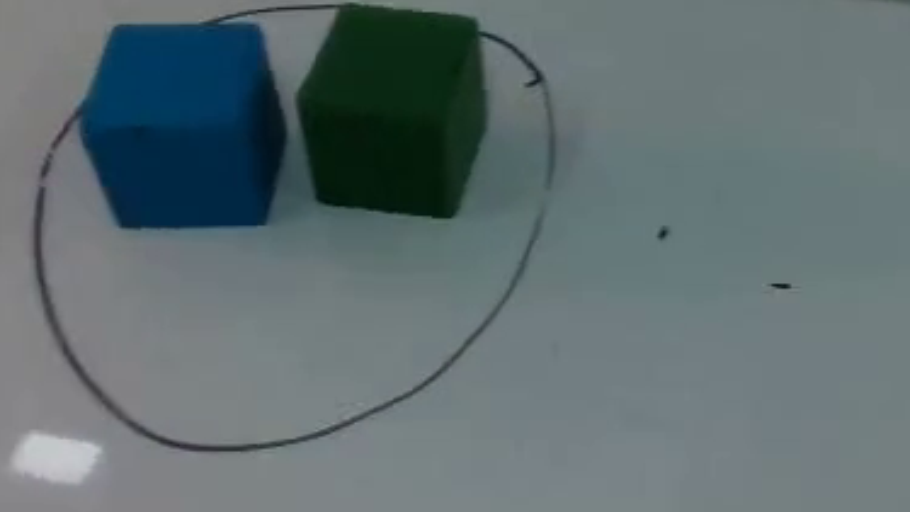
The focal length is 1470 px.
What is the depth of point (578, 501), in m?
0.43
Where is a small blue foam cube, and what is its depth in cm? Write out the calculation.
Position in the image: (185, 117)
Endpoints: (81, 126), (282, 126)
Size in the image = 282 - 81 = 201 px
Actual size ≈ 6.7 cm
Distance from the camera = focal length · actual size / size in the image = 1470 · 6.7 / 201 = 49.0 cm
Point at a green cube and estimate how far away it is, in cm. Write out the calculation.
Position in the image: (394, 110)
Endpoints: (381, 209), (402, 11)
Size in the image = √((402 - 381)² + (209 - 11)²) = 199 px
Actual size ≈ 6.7 cm
Distance from the camera = focal length · actual size / size in the image = 1470 · 6.7 / 199 = 49.5 cm
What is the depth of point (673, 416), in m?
0.45
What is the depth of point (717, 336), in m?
0.47
